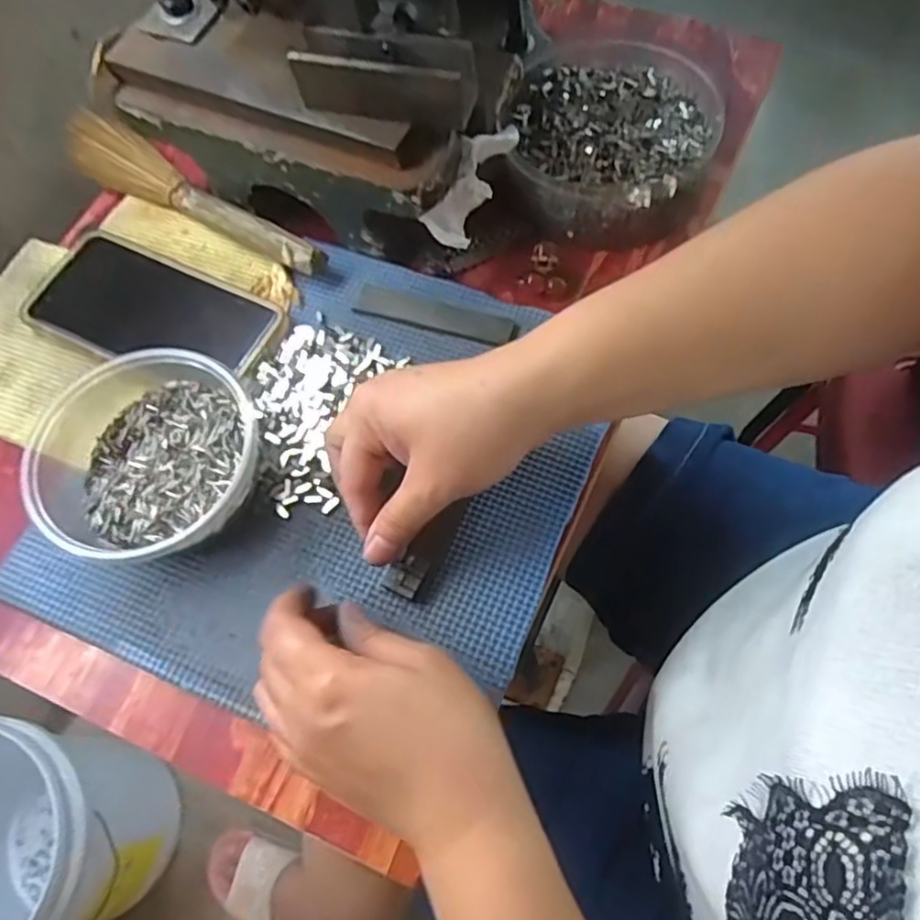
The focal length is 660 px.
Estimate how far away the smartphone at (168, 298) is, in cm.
40.0
